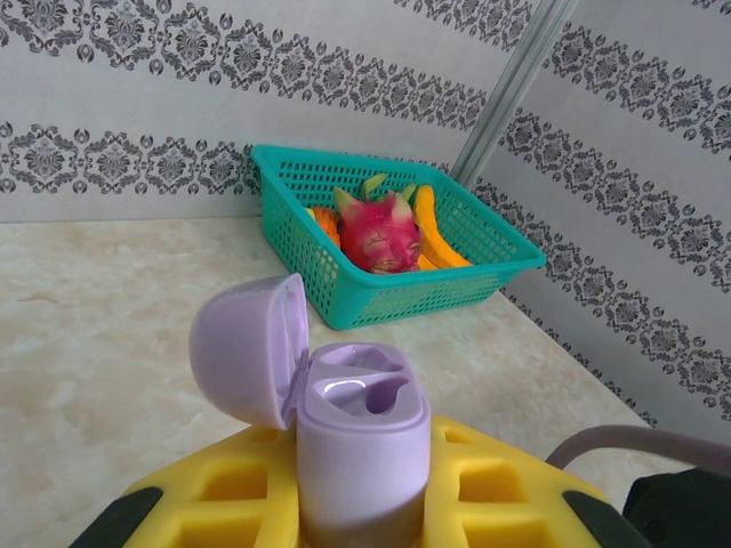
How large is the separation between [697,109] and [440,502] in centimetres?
71.0

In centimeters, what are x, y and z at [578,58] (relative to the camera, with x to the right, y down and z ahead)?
(33.3, -33.0, 67.1)

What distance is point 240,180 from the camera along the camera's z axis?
56.9cm

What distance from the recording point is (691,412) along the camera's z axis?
611mm

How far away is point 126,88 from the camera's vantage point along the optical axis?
1.394 ft

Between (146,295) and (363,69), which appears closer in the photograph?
(146,295)

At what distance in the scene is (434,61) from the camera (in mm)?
632

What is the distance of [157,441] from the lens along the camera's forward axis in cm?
32.5

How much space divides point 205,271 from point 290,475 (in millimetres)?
453

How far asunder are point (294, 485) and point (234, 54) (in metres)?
0.492

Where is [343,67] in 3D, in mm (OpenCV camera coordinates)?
(-18, -259, 552)

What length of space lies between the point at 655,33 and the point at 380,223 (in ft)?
1.510

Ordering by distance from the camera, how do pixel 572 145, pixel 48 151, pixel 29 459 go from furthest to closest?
pixel 572 145
pixel 48 151
pixel 29 459

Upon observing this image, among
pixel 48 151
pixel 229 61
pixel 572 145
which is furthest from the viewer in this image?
pixel 572 145

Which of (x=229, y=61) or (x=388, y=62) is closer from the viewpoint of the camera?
(x=229, y=61)

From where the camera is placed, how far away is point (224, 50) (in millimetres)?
456

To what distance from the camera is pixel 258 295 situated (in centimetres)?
6.9

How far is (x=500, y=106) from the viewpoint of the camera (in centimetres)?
75.3

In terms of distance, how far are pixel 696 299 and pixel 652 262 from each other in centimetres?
7.2

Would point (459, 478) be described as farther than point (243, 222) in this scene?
No

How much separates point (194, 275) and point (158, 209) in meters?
0.110

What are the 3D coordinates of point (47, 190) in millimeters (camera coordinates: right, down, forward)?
(-308, -87, 440)

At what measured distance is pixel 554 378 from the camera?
1.906ft
